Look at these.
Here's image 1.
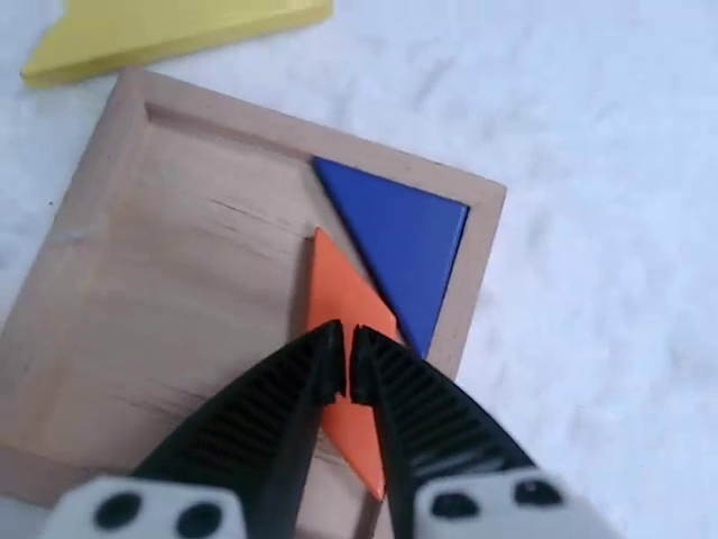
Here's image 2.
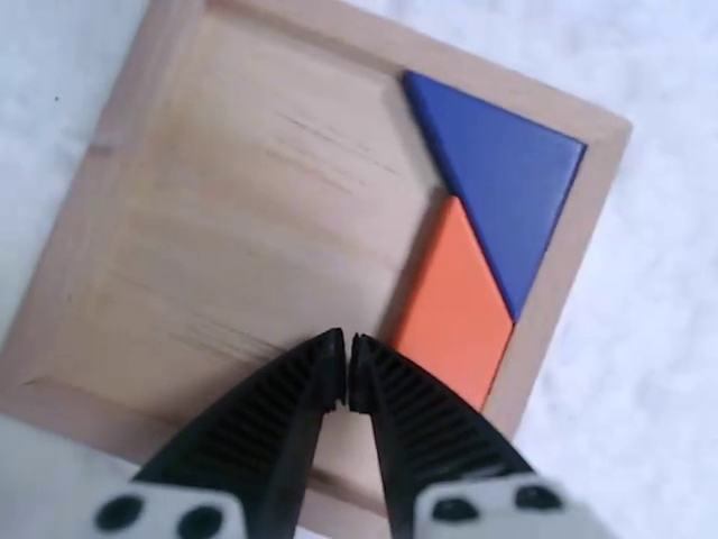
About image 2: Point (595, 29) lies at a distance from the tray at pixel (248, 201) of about 0.099 m.
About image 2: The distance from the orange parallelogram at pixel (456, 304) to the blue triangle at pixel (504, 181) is 0.032 m.
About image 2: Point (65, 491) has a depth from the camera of 0.120 m.
